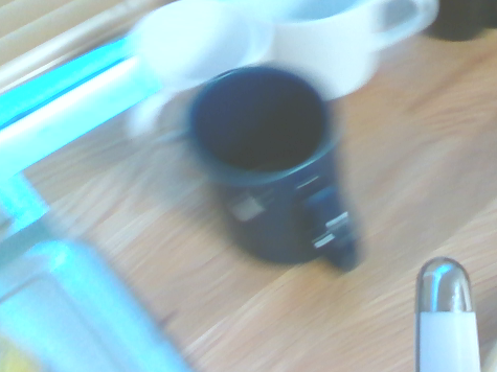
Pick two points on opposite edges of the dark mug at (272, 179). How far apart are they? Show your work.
Real size ≈ 12.6 cm
Edge pixels: (252, 67), (287, 262)
Size in the image = √((287 − 252)² + (262 − 67)²) = 198 px
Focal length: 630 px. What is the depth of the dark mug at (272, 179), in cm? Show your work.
Distance from the camera = focal length × real size ÷ size in the image = 630 × 12.6 ÷ 198 = 40.1 cm
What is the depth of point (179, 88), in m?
0.497
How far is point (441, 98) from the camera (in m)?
0.495
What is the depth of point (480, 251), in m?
0.415
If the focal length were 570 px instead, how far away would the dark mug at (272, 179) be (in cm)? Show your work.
Distance from the camera = focal length × real size ÷ size in the image = 570 × 12.6 ÷ 198 = 36.3 cm
